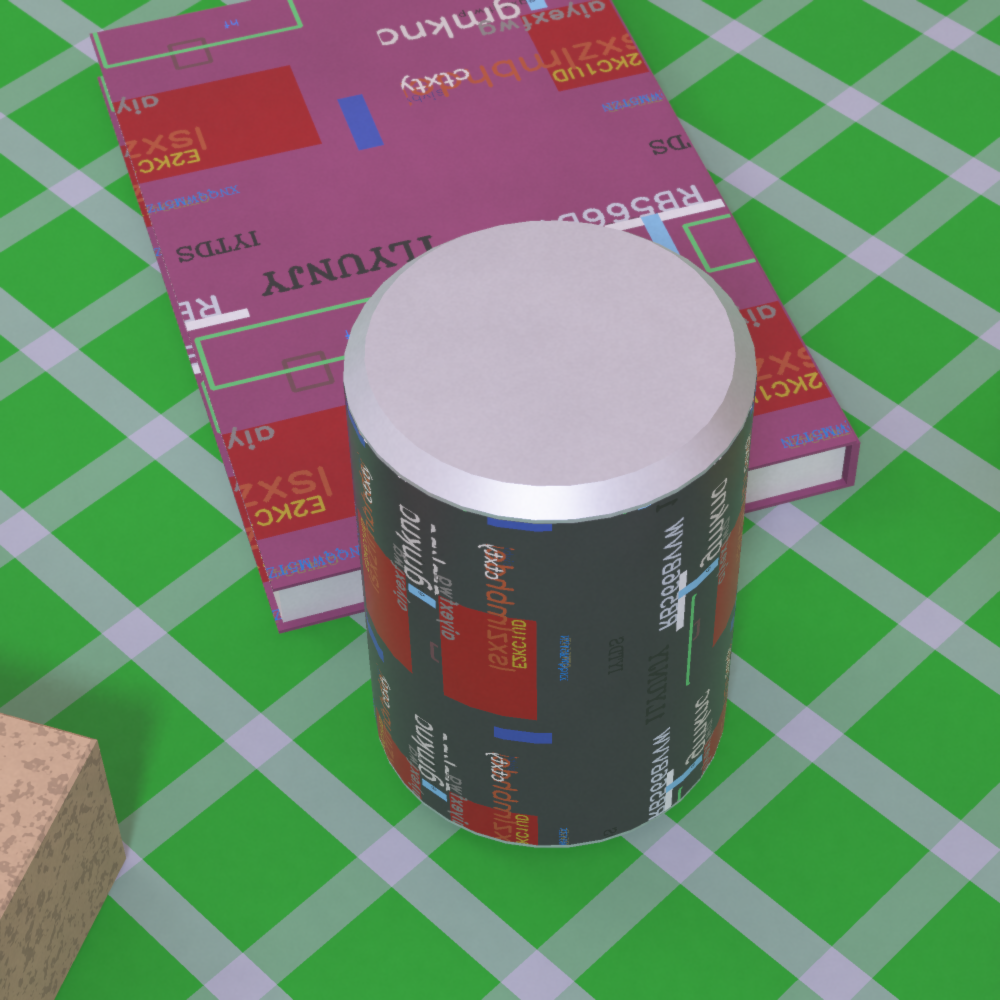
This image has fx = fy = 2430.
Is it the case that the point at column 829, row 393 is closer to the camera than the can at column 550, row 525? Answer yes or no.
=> No.
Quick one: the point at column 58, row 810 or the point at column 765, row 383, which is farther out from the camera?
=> The point at column 765, row 383.
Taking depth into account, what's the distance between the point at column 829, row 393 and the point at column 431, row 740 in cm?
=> 13.8 cm.
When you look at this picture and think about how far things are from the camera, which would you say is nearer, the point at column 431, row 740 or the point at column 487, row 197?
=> The point at column 431, row 740.
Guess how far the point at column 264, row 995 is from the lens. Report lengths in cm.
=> 47.2 cm.
